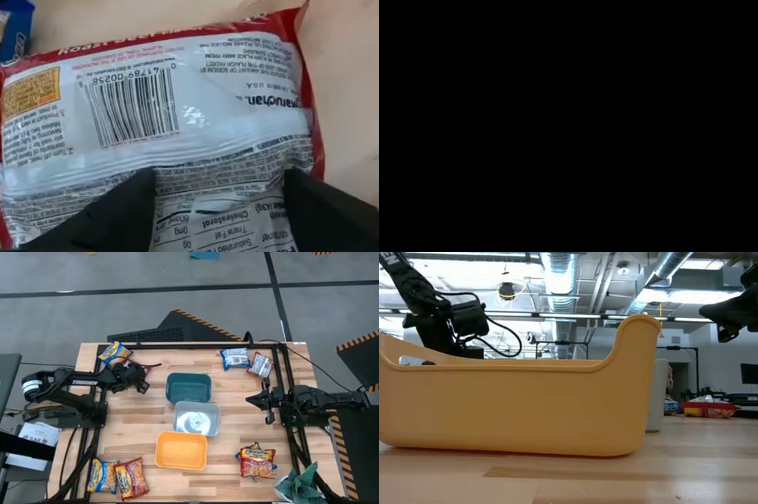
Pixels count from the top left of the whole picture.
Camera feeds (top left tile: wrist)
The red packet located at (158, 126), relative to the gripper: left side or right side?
left
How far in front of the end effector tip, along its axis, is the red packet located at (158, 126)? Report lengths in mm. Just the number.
5
